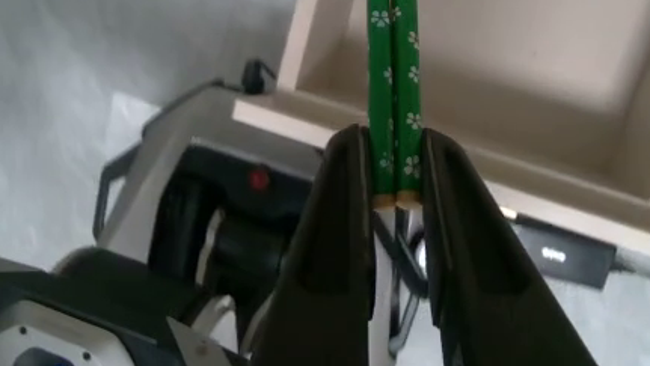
The depth at the drawer near (x=557, y=23) is 507 mm.
The distance from the camera to point (x=226, y=240) comes out to 856 mm.
The distance from the camera to point (x=308, y=119) comes out to 414 mm.
As the crow flies, point (x=8, y=33) to the drawer near (x=557, y=23) is 1154 mm.
